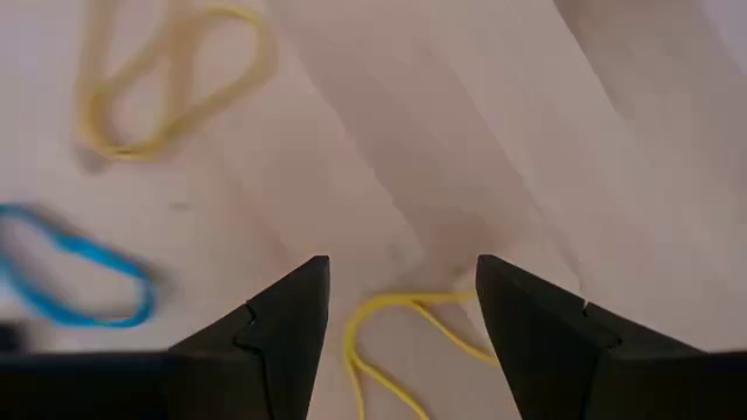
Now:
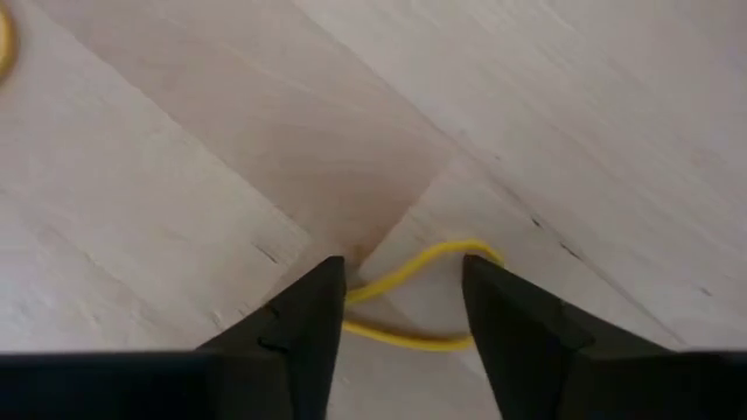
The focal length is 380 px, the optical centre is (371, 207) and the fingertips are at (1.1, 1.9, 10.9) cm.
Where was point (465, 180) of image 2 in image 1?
[539, 238]
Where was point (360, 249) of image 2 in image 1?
[458, 269]
